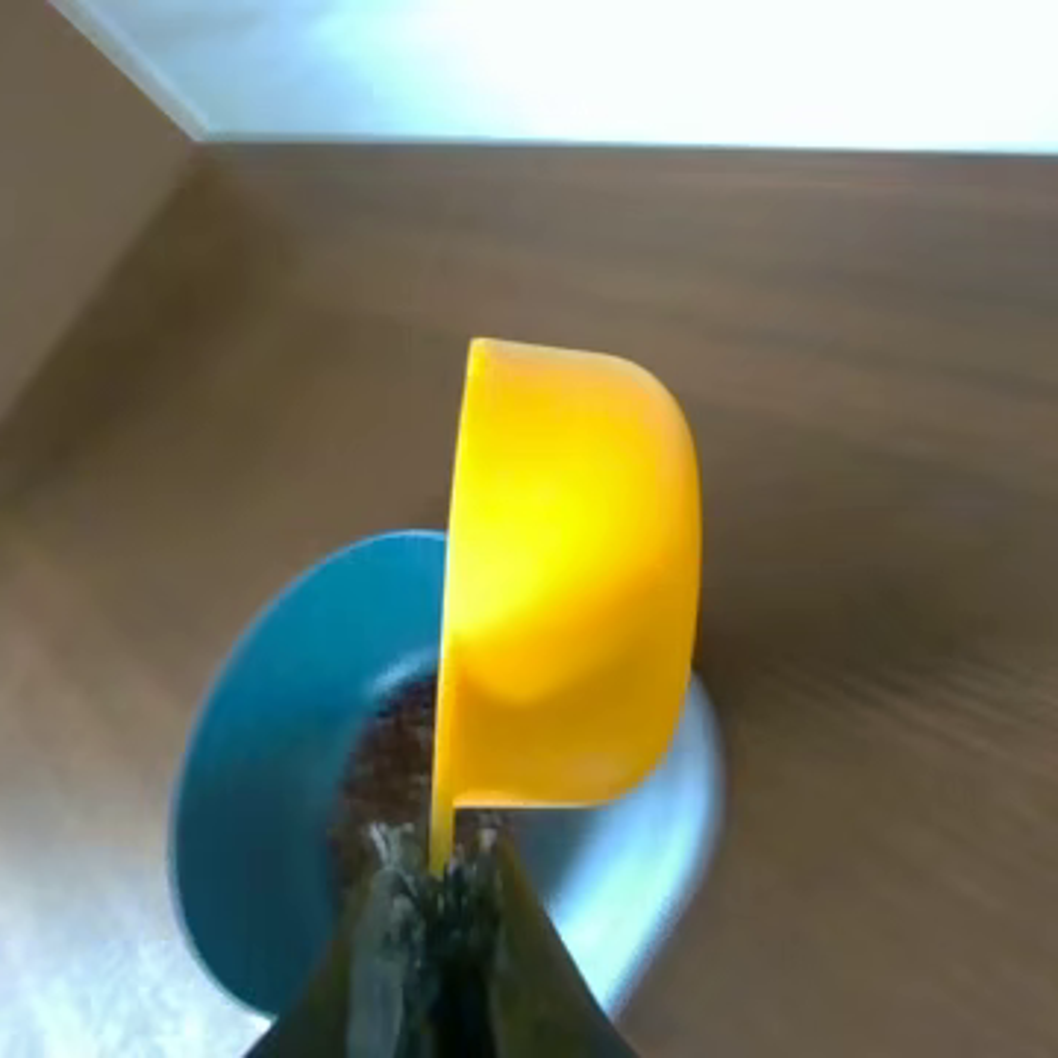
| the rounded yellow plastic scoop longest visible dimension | 5.7 centimeters |
